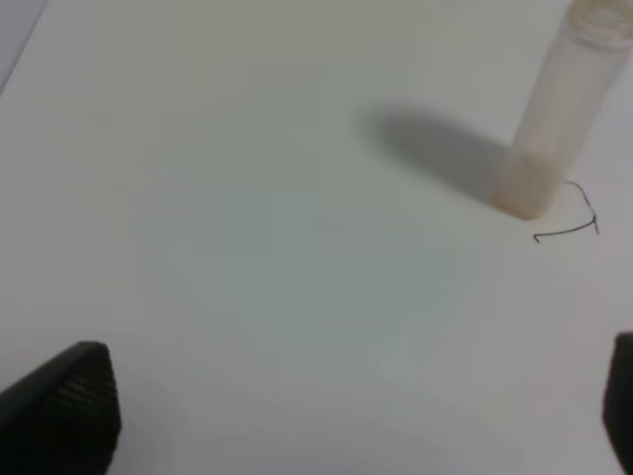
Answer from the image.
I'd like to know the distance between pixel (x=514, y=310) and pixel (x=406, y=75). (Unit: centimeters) 22.4
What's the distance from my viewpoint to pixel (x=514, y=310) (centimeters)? 35.6
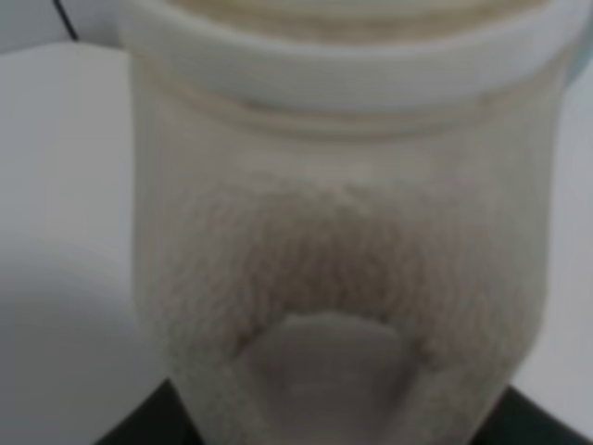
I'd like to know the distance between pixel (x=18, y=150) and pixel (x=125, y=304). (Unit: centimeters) 10.1
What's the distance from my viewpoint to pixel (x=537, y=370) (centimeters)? 19.8
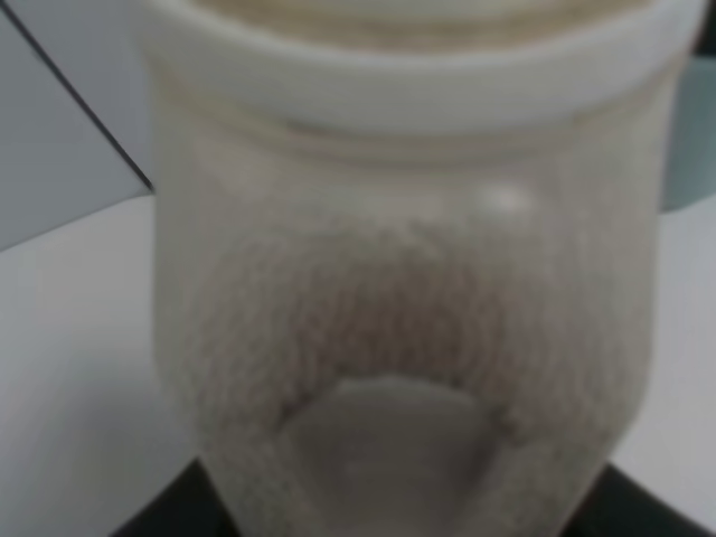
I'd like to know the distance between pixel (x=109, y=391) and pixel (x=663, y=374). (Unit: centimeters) 20.8
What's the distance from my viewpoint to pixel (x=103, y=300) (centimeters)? 29.7
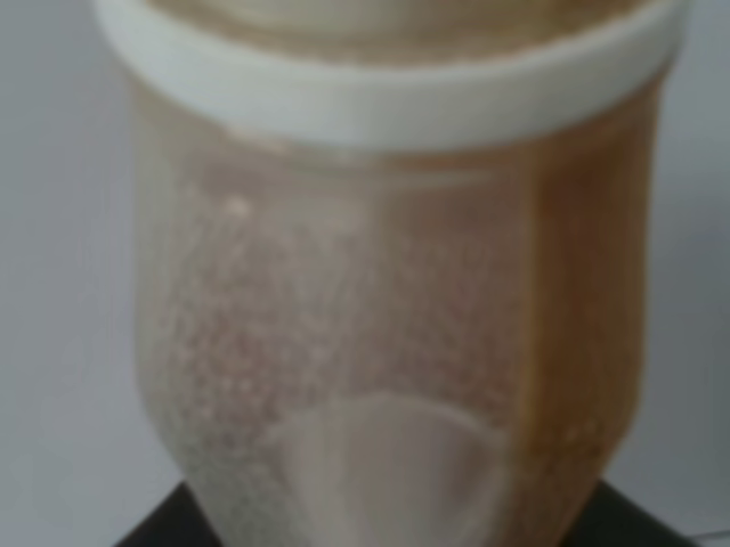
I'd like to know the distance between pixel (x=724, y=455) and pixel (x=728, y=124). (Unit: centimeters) 10.1
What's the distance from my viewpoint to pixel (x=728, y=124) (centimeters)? 21.3
